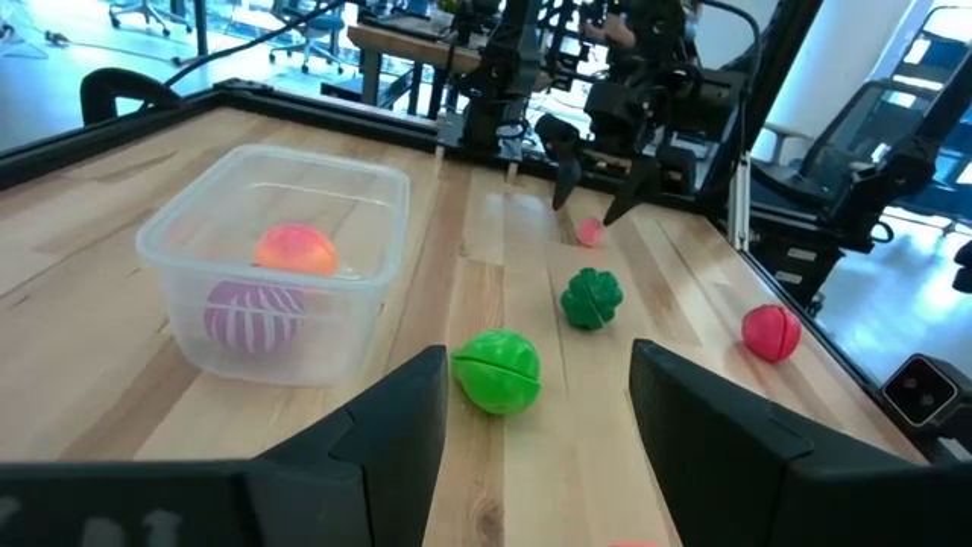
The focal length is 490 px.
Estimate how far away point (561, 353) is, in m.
0.374
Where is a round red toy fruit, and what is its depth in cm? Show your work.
Pixel: (770, 324)
Edges: (752, 351), (790, 312)
Apparent size = sqrt((790 - 752)^2 + (351 - 312)^2) = 54 px
Physical size: about 4.6 cm
Depth = focal length * physical size / apparent size = 490 * 4.6 / 54 = 41.7 cm
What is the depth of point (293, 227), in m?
0.344
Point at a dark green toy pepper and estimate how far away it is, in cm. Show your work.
Pixel: (593, 297)
Edges: (576, 326), (605, 272)
Apparent size = sqrt((605 - 576)^2 + (326 - 272)^2) = 61 px
Physical size: about 4.9 cm
Depth = focal length * physical size / apparent size = 490 * 4.9 / 61 = 39.4 cm
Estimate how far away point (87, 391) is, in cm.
25.1
